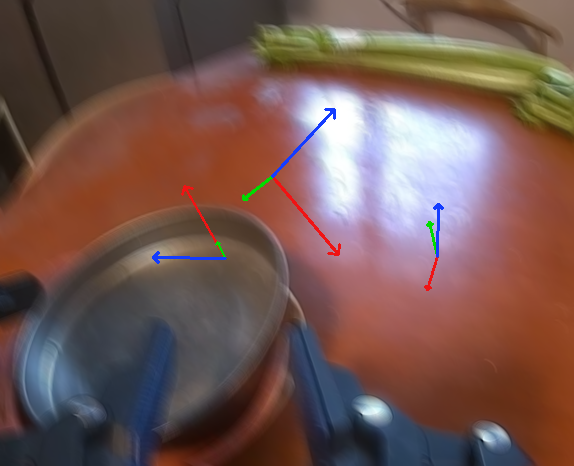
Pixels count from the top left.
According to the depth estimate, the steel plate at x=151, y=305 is 0.189 m from the camera.
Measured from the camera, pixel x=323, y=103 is 0.411 m away.
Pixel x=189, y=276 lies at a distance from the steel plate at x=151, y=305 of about 0.024 m.
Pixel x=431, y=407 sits 0.168 m from the camera.
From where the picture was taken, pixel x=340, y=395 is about 0.086 m away.
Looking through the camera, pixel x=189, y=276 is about 0.200 m away.
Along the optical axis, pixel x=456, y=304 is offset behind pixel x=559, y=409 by 0.057 m.
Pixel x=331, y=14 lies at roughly 1.216 m from the camera.
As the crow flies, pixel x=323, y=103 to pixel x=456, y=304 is 0.273 m.
